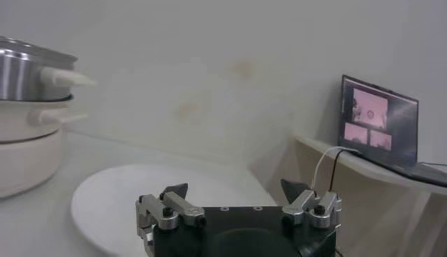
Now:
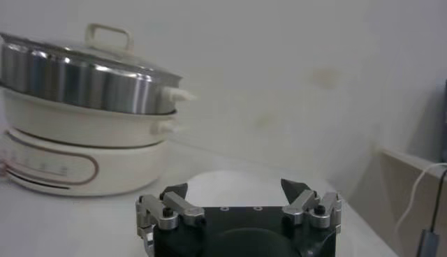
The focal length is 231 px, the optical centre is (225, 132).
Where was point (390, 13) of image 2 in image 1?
[299, 12]
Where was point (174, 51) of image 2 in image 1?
[80, 30]
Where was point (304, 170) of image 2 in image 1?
[227, 158]
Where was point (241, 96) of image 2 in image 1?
[161, 84]
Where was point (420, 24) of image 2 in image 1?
[322, 26]
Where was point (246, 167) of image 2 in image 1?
[167, 159]
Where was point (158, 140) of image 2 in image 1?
[49, 131]
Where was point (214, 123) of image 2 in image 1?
[132, 113]
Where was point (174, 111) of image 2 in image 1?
[69, 97]
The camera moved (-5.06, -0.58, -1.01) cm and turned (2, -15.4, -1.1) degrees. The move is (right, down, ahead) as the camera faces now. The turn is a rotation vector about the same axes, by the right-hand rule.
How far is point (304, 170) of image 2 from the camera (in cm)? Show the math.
Match in image 1: (227, 158)
Lens distortion: small
Corrected for the turn = (227, 158) rotated by (-2, 15.4, 1.1) degrees = (290, 168)
Parallax in x = 290 − 304 = -14 px
Pixels from centre = 290 − 225 = 65 px
Depth = (focal length × move right − pixels from centre × move ahead) / parallax = (231 × (-5.06) − 65 × (-1.01)) / (-14) = (-1168.86 − (-65.65)) / (-14) = -1103.21 / (-14) = 78.8 cm
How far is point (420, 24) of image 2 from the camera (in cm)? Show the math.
Match in image 1: (322, 26)
Lens distortion: small
Corrected for the turn = (322, 26) rotated by (-2, 15.4, 1.1) degrees = (406, 21)
Parallax in x = 406 − 420 = -14 px
Pixels from centre = 406 − 225 = 181 px
Depth = (focal length × move right − pixels from centre × move ahead) / parallax = (231 × (-5.06) − 181 × (-1.01)) / (-14) = (-1168.86 − (-182.81)) / (-14) = -986.05 / (-14) = 70.4 cm
